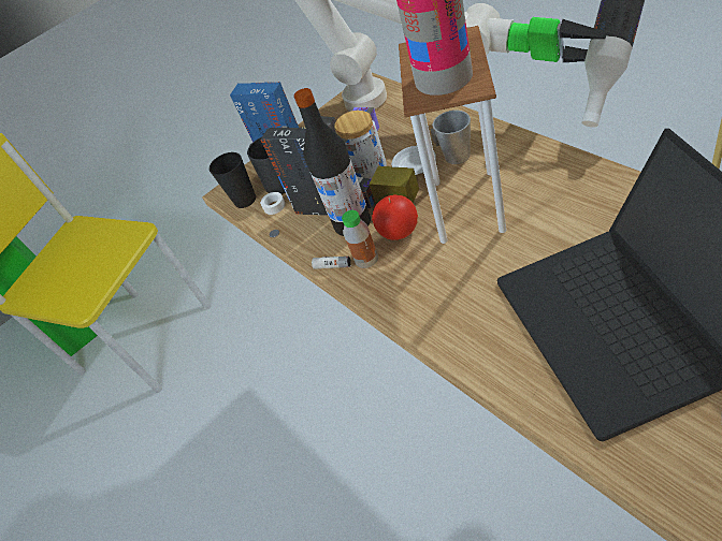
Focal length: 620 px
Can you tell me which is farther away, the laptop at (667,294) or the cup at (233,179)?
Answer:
Looks like the cup.
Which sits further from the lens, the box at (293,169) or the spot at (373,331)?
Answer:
I think the spot at (373,331).
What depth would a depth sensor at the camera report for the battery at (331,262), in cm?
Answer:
About 114.1cm from the camera.
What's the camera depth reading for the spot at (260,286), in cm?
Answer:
It's about 249.6cm away.
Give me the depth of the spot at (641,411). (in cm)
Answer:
Roughly 82.1cm from the viewpoint.
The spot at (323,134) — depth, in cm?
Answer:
Roughly 104.5cm from the viewpoint.
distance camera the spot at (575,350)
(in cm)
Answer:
I'd estimate 90.4cm.
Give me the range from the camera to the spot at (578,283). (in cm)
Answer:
It's roughly 97.6cm from the lens.
